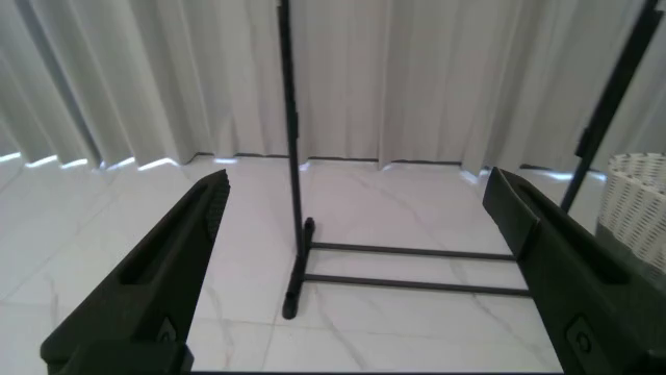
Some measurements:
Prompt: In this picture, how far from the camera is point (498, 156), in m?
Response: 1.523 m

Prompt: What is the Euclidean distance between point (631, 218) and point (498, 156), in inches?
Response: 34.0 in

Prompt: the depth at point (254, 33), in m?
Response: 1.369 m

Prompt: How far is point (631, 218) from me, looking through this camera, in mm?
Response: 696 mm

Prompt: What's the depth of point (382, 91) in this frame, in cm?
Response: 144.1 cm

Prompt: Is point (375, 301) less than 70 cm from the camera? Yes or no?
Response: No

